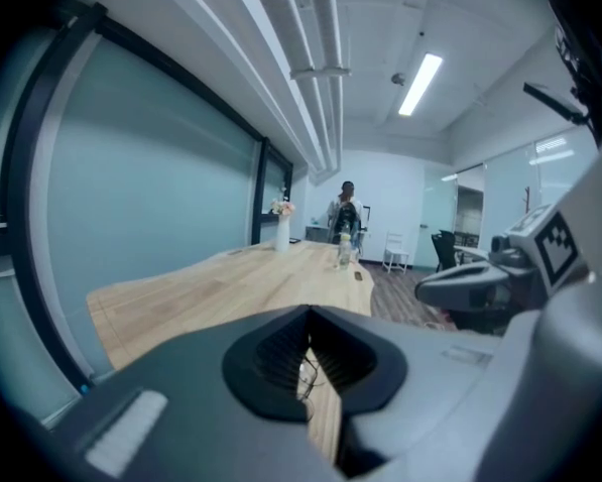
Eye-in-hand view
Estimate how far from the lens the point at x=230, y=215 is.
About 1.32 m

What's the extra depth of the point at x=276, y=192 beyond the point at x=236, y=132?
About 1.10 m

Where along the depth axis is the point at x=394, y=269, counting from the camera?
About 3.06 m

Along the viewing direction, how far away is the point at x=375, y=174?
About 3.07 m

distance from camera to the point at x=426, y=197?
About 2.84 m

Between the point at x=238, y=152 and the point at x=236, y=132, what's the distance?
About 0.19 m

